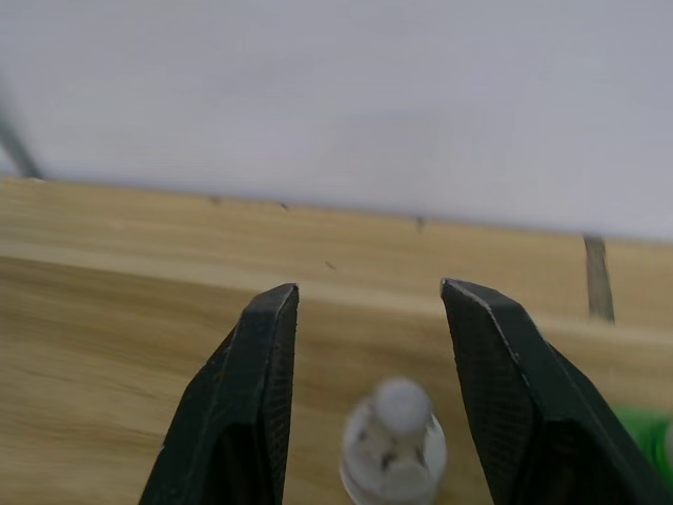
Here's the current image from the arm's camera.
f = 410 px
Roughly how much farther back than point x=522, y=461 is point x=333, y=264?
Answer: 148 millimetres more distance.
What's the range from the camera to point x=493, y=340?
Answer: That's 71 millimetres.
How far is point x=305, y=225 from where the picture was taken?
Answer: About 233 millimetres from the camera.
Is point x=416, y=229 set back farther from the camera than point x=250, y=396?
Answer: yep
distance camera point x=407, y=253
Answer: About 214 millimetres from the camera.
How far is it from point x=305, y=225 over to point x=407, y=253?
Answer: Roughly 60 millimetres.
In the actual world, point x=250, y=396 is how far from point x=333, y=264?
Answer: roughly 152 millimetres
